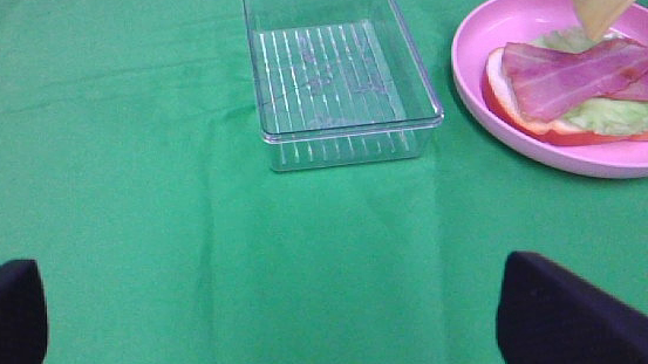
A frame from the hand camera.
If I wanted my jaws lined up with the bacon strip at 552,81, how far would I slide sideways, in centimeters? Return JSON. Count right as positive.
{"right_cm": 22.8}
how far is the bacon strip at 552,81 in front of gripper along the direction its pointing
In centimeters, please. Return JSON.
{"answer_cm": 34.4}
